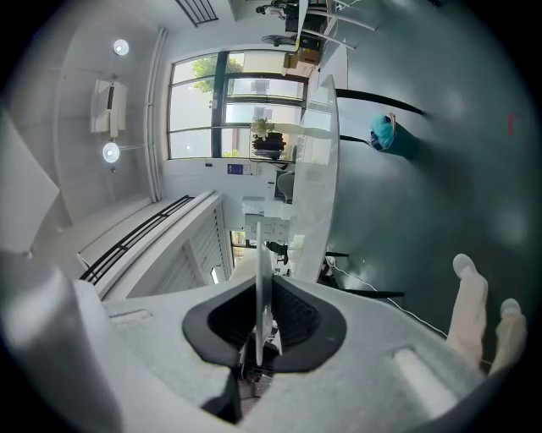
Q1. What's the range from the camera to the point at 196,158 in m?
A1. 3.47

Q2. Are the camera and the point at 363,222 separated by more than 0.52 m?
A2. yep

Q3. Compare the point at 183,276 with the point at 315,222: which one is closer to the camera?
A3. point at 315,222

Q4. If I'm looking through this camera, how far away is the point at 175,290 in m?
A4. 2.13

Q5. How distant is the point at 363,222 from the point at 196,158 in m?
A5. 4.36

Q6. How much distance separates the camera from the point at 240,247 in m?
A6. 5.18

